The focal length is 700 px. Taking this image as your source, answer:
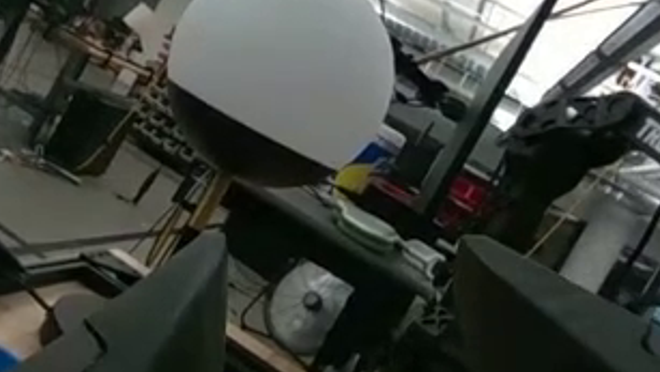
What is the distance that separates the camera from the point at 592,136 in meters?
0.661

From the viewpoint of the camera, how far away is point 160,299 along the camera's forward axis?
0.261 feet

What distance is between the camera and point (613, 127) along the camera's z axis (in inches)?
25.17

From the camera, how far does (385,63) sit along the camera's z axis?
22.71 inches

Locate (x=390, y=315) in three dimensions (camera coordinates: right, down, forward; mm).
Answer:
(64, 140, 779)

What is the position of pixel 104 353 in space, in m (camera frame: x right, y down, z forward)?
(-0.022, 0.016, 0.067)

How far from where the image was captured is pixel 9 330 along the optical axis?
1.923 ft

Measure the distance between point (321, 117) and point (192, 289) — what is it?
48.3 centimetres

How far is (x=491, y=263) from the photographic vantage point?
95 millimetres

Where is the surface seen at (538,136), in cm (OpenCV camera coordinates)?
(20.2, -4.9, 69.3)

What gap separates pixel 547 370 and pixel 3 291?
638 millimetres

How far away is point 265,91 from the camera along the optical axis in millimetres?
554

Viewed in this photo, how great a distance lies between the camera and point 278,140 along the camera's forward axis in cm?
55.4

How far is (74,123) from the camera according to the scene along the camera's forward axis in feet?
11.634

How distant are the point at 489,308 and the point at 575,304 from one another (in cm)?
1.5

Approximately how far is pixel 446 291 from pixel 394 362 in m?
0.096
